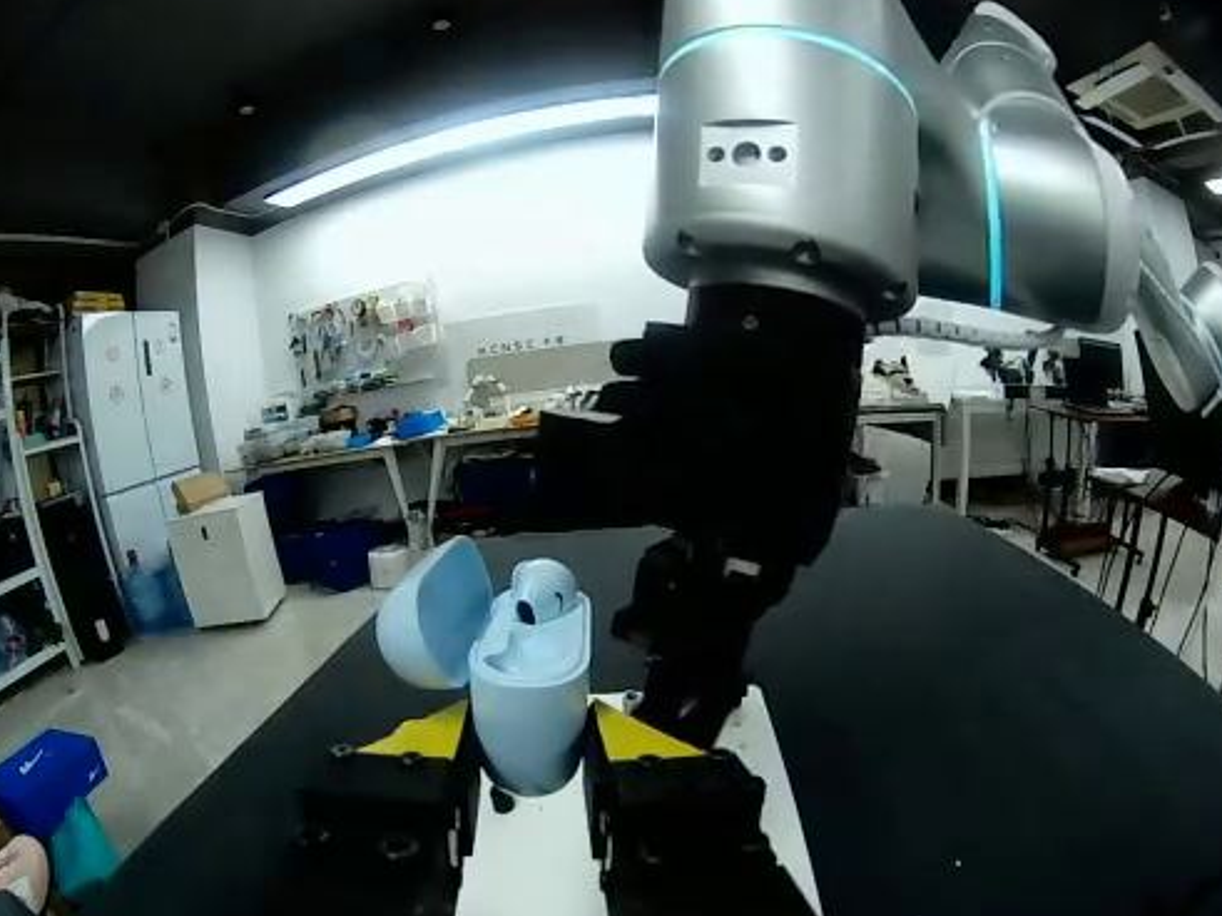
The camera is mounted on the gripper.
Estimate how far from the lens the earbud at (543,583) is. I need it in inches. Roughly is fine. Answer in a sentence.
That's 4 in.
